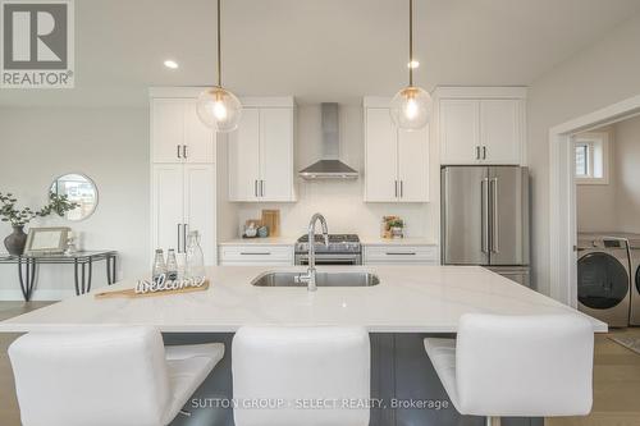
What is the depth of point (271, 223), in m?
4.06
